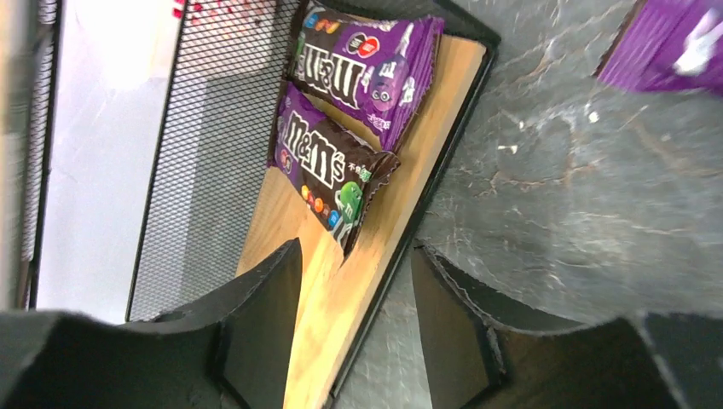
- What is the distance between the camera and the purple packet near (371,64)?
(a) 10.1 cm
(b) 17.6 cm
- b
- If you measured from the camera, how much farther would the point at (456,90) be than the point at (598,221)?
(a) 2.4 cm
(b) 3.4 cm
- b
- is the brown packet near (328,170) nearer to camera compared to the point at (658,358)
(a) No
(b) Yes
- a
